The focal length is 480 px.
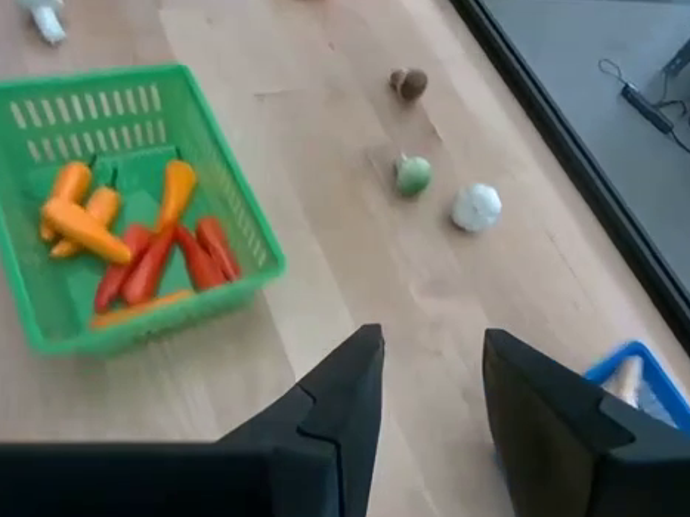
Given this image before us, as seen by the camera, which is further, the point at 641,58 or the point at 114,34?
the point at 641,58

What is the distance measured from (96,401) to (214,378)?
56 mm

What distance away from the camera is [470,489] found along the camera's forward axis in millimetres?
269

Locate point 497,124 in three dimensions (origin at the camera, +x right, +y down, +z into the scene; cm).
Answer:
(14.1, -12.4, 43.4)

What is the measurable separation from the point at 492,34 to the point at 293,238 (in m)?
0.317

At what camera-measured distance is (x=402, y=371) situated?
0.296 meters

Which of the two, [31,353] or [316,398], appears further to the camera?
[31,353]

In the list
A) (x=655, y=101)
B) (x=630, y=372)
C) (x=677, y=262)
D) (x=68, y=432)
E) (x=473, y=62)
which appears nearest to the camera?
(x=68, y=432)

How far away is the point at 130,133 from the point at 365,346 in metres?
0.275

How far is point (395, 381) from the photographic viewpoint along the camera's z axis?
0.292 m

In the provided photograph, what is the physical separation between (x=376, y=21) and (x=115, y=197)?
0.303m

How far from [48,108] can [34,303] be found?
0.121 meters

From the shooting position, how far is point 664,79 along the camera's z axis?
2.240 meters

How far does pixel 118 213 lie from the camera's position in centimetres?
30.0

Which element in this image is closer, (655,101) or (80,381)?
(80,381)

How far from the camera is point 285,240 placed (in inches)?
12.71

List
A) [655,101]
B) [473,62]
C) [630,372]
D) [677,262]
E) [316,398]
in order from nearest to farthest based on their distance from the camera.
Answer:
[316,398], [630,372], [473,62], [677,262], [655,101]

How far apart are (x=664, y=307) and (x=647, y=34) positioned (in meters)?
2.796

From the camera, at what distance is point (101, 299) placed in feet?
0.870

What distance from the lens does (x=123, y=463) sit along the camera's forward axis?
1.44 inches

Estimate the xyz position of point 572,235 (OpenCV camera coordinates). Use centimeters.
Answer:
(19.3, -1.9, 38.9)

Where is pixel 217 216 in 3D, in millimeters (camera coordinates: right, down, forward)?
(-77, -26, 304)

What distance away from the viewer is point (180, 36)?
0.389m
